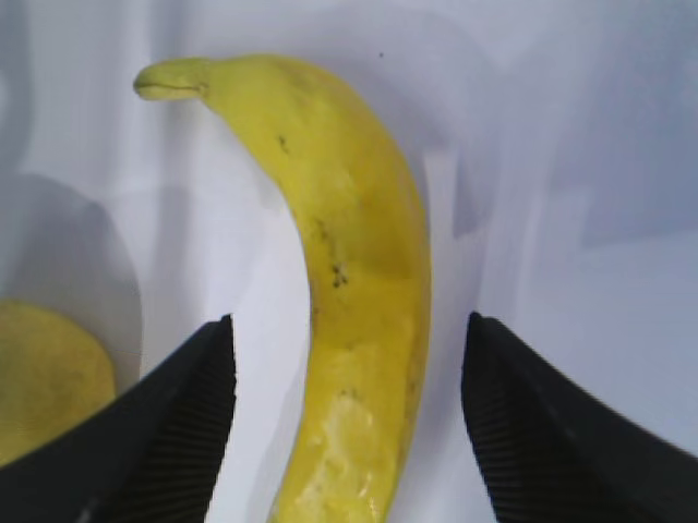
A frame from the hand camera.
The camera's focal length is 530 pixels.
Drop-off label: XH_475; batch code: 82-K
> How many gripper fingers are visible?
Two gripper fingers are visible.
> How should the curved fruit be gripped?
Gently, around the middle, without squeezing hard.
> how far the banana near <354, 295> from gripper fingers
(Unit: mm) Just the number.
14
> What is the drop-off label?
The drop-off label is XH_475.
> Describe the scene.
A yellow banana with a few brown marks lies on a pale surface, between two dark gripper fingers. Part of a rounded yellow object shows at the left edge, and soft shadows fall across the background.
